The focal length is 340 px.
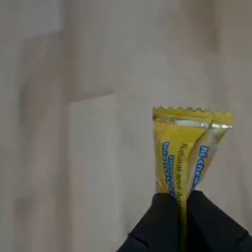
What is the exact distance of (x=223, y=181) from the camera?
0.781 ft

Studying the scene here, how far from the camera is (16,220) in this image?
0.28 metres

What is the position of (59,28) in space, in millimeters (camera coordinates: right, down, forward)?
(-63, -92, 330)

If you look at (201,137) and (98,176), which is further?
(98,176)

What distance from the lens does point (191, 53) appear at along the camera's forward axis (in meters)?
0.28

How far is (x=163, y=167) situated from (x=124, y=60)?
0.679 feet

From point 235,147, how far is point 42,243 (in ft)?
0.54

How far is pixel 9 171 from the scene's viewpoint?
0.29 m

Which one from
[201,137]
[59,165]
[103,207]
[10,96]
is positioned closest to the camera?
[201,137]

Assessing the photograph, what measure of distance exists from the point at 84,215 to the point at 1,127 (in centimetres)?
11.8

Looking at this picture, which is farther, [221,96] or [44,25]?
[44,25]

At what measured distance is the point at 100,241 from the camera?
25.0cm

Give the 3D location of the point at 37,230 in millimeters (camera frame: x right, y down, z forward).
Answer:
(-70, 84, 268)

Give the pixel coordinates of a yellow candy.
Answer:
(190, 153)

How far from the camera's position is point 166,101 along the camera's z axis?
27.2 cm

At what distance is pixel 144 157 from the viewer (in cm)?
26.2

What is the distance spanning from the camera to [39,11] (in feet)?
1.13

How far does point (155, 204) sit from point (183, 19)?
234 millimetres
